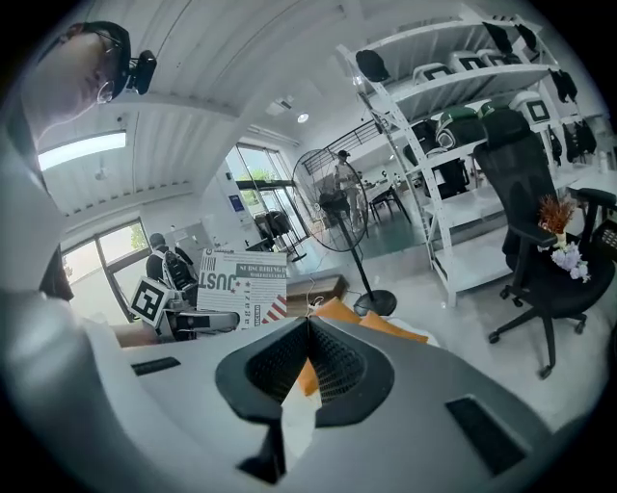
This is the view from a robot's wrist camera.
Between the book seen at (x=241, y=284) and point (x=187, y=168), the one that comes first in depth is the book seen at (x=241, y=284).
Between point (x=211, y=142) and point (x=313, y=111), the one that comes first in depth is point (x=211, y=142).
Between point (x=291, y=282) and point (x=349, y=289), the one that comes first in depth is point (x=349, y=289).
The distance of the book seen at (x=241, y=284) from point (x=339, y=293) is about 5.2 feet.
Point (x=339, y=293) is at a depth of 5.5 feet.
